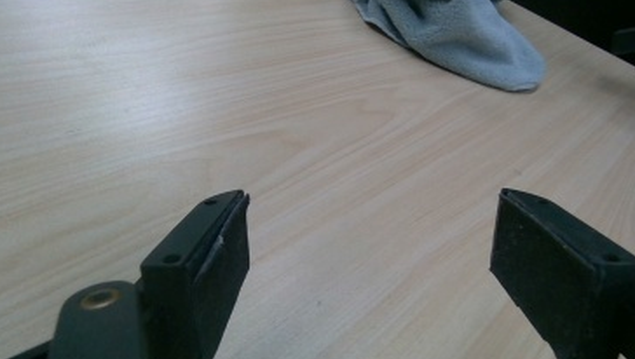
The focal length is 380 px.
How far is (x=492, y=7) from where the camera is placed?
0.343 meters

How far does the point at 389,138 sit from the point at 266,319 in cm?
14.6

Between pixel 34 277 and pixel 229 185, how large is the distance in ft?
0.277

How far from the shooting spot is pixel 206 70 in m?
0.255

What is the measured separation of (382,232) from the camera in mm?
191

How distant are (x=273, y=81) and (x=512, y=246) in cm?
20.9

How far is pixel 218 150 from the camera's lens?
0.206 metres

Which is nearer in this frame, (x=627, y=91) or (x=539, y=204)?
(x=539, y=204)

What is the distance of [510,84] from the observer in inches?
13.09

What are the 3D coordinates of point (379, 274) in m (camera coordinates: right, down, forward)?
(0.029, 0.044, 0.173)

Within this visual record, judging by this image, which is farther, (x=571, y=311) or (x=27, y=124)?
(x=27, y=124)

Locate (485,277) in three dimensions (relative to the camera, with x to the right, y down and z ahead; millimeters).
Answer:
(85, 49, 184)

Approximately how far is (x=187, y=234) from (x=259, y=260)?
93 mm

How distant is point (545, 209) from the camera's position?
8.4 cm

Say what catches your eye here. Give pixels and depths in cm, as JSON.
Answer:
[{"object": "cloth", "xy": [452, 25], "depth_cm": 31.9}]

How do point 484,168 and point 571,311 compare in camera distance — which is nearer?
point 571,311

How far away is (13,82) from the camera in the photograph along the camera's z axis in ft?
0.682

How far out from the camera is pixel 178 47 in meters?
0.266
